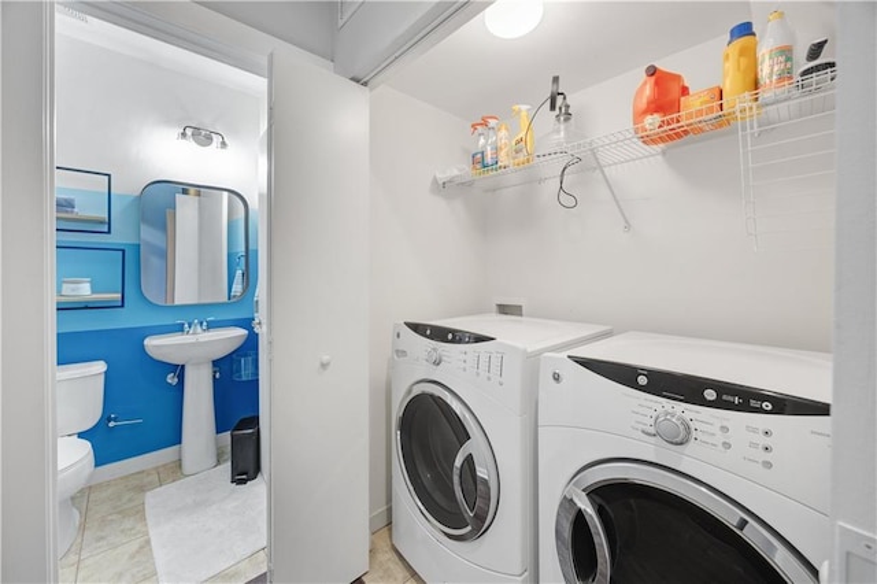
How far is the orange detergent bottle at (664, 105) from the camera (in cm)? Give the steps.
Edge pixels: (655, 64), (655, 146)
Physical span ≈ 28.3 cm
Span in the image = 146 - 64 = 82 px
Focal length ≈ 340 px
Distance from the camera = focal length * physical span / span in the image = 340 * 28.3 / 82 = 117.3 cm
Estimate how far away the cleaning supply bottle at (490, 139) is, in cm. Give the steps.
Edge pixels: (489, 115), (492, 169)
Physical span ≈ 25.9 cm
Span in the image = sqrt((492 - 489)^2 + (169 - 115)^2) = 54 px
Distance from the camera = focal length * physical span / span in the image = 340 * 25.9 / 54 = 163.1 cm
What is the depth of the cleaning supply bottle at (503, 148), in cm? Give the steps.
Edge pixels: (503, 122), (504, 168)
Physical span ≈ 21.3 cm
Span in the image = sqrt((504 - 503)^2 + (168 - 122)^2) = 46 px
Distance from the camera = focal length * physical span / span in the image = 340 * 21.3 / 46 = 157.4 cm
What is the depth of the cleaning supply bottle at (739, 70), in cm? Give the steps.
Edge pixels: (741, 22), (741, 116)
Physical span ≈ 27.7 cm
Span in the image = 116 - 22 = 94 px
Distance from the camera = focal length * physical span / span in the image = 340 * 27.7 / 94 = 100.2 cm
